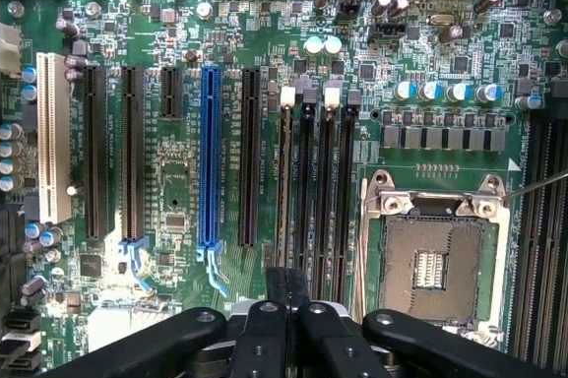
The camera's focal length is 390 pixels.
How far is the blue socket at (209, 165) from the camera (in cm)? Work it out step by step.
True size ≈ 9.0 cm
Edges: (208, 247), (211, 66)
Apparent size = √((211 − 208)² + (247 − 66)²) = 181 px
Depth = focal length × true size ÷ apparent size = 390 × 9.0 ÷ 181 = 19.4 cm
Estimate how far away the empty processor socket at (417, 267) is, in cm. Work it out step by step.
True size ≈ 4.9 cm
Edges: (382, 265), (478, 272)
Apparent size = √((478 − 382)² + (272 − 265)²) = 96 px
Depth = focal length × true size ÷ apparent size = 390 × 4.9 ÷ 96 = 19.9 cm
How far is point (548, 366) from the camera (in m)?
0.202
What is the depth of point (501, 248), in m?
0.197
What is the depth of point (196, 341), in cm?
9.5
